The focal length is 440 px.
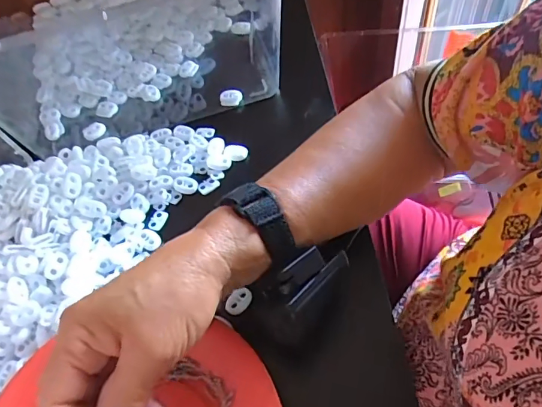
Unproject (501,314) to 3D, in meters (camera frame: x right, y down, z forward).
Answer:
(0.109, 0.052, 0.209)

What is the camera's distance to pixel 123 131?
0.445 metres

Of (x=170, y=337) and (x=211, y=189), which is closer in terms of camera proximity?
(x=170, y=337)

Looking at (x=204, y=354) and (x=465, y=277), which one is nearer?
(x=465, y=277)

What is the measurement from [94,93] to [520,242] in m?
0.427

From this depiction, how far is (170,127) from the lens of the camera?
0.445 metres

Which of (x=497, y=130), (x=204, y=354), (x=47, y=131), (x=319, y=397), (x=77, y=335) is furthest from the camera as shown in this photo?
(x=47, y=131)

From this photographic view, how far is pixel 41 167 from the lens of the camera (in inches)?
16.14

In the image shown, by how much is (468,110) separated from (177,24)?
0.363 m

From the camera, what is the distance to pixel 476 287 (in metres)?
0.227

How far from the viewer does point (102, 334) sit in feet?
0.761

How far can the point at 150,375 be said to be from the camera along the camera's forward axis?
0.748 ft

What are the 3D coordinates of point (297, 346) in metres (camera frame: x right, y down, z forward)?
(0.023, 0.122, 0.381)

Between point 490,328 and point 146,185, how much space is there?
29.8 cm

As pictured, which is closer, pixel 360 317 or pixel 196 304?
pixel 196 304

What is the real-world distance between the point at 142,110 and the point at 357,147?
24.3 cm

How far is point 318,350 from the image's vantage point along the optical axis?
38.2 cm

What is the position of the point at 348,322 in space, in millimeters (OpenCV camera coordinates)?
(67, 104, 387)

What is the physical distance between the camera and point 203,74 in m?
0.461

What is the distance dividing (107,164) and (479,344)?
33.6 centimetres

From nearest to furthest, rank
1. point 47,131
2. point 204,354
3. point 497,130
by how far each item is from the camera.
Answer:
point 497,130 → point 204,354 → point 47,131

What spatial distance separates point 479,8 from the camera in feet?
2.884

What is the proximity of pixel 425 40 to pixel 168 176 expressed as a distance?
1.694 feet
